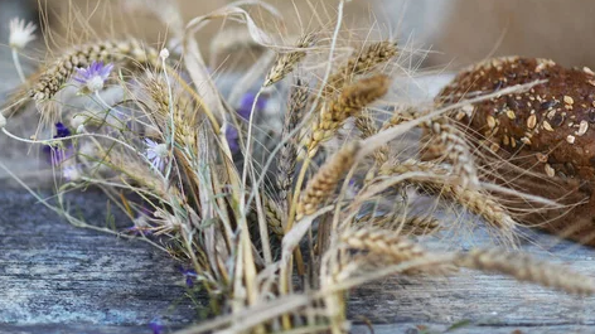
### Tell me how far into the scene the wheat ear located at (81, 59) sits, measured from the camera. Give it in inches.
19.1in.

